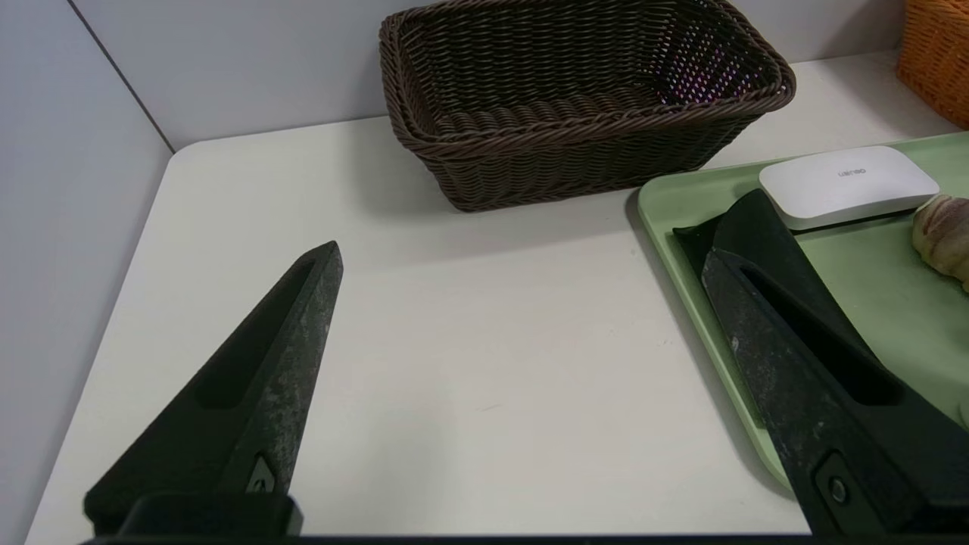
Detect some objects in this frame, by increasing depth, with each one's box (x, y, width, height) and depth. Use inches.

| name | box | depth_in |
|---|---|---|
| green tray | [639, 132, 330, 356] | 13.2 |
| garlic bulb | [912, 195, 57, 96] | 13.7 |
| dark brown wicker basket | [380, 0, 415, 211] | 19.6 |

